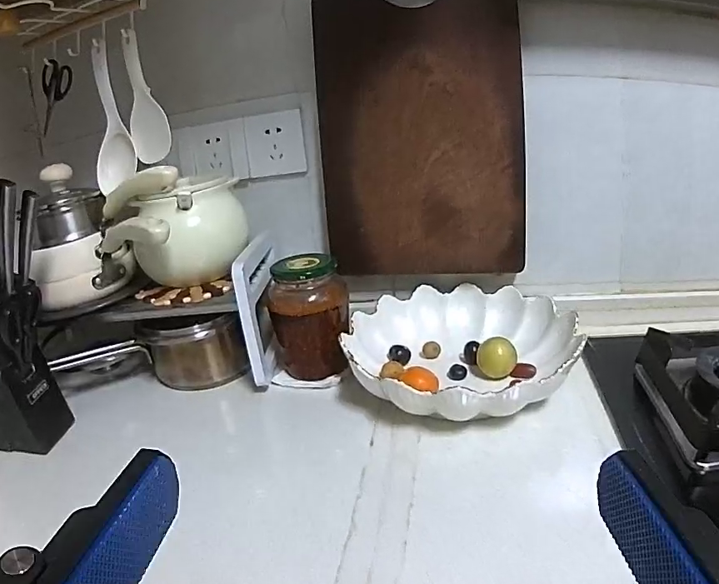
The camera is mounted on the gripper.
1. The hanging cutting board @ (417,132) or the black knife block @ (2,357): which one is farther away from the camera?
hanging cutting board
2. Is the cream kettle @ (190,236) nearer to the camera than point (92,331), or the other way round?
cream kettle @ (190,236)
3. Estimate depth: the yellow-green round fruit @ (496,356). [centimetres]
56.6
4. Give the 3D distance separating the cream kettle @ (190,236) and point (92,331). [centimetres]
28.8
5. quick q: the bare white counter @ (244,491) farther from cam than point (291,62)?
No.
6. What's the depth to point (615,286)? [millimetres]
688
